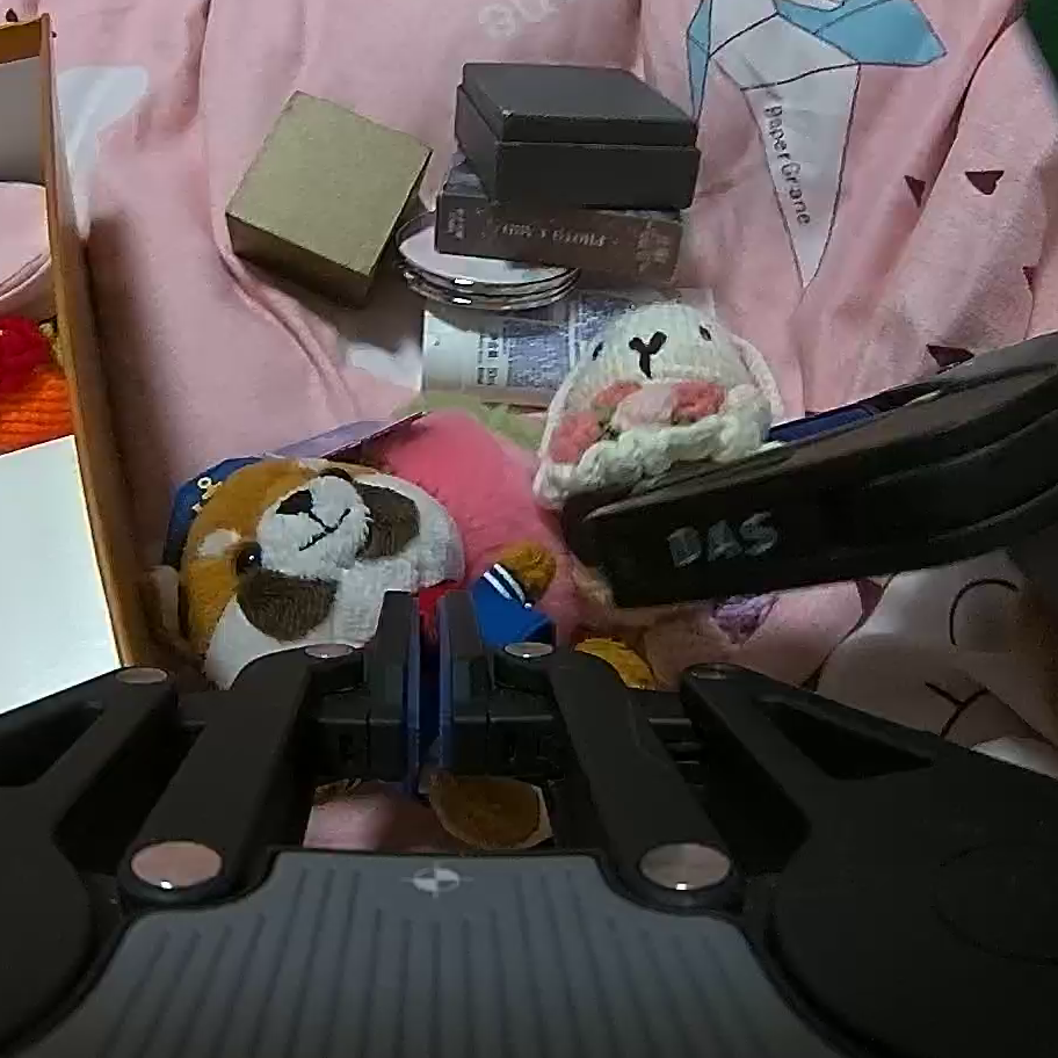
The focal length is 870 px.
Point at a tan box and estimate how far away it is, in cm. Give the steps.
Pixel: (333, 196)
Opposite edges: (282, 276), (370, 119)
Apparent span = sqrt((370 - 282)^2 + (276 - 119)^2) = 180 px
Real span ≈ 6.9 cm
Distance = focal length * real span / apparent span = 870 * 6.9 / 180 = 33.4 cm
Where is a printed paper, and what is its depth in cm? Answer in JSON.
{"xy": [498, 353], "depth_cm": 31.2}
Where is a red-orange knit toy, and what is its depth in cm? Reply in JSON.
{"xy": [12, 388], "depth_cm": 25.5}
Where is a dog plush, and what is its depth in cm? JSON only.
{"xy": [314, 549], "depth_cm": 18.4}
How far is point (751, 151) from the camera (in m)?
0.320
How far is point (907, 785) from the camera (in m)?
0.065
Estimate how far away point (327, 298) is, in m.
0.336
